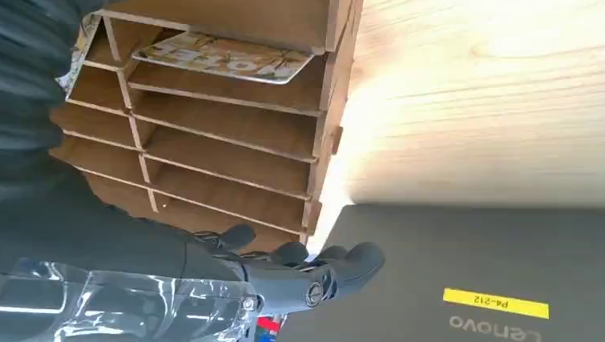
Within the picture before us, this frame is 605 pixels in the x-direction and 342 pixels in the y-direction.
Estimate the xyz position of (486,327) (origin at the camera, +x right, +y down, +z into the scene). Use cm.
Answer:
(14.2, 12.1, 26.9)

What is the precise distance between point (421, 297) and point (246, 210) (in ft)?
0.63

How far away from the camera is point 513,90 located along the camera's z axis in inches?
8.96

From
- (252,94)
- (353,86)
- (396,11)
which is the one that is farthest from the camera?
(353,86)

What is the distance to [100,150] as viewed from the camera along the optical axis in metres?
0.23

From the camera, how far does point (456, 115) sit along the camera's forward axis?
26.0cm

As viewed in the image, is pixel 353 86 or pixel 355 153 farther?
pixel 355 153

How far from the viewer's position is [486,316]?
10.85 inches

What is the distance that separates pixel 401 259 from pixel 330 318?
8.9 centimetres

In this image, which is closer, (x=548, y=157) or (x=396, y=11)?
(x=396, y=11)

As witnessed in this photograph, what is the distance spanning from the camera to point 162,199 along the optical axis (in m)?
0.23

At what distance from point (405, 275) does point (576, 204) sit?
0.535 ft

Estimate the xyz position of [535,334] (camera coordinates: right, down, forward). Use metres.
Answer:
(0.170, 0.119, 0.254)

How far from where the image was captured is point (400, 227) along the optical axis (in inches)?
14.75

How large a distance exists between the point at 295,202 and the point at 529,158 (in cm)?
19.9

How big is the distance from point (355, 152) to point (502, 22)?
170 mm

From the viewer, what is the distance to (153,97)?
18.4 cm

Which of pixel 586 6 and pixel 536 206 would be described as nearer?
pixel 586 6

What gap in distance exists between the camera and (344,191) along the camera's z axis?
0.41 meters

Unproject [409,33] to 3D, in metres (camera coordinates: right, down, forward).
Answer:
(0.065, -0.085, 0.212)

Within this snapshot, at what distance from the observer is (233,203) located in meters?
0.21

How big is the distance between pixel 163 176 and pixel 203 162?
39mm

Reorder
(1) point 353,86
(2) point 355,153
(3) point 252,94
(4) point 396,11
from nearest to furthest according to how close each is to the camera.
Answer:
(3) point 252,94
(4) point 396,11
(1) point 353,86
(2) point 355,153
